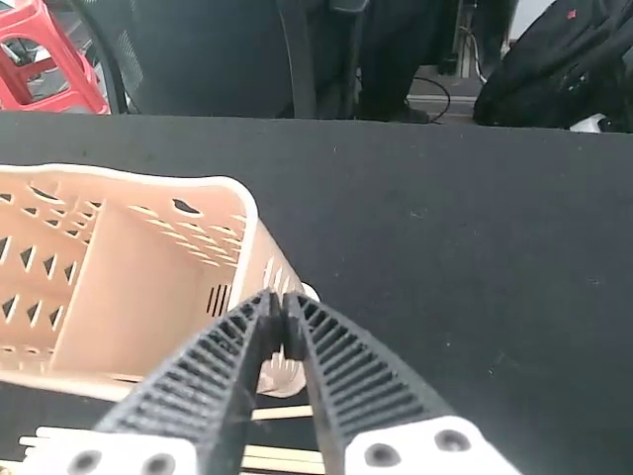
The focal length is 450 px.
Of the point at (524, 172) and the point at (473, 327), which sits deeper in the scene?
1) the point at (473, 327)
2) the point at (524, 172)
2)
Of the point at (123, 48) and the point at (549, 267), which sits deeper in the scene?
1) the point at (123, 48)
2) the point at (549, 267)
1)
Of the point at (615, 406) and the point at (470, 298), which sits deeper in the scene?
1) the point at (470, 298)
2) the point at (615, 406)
1)
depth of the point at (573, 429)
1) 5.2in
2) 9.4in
2)
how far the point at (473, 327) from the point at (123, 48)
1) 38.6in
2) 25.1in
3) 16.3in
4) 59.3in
2)
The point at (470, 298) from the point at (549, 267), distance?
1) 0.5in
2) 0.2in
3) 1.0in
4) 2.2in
4)
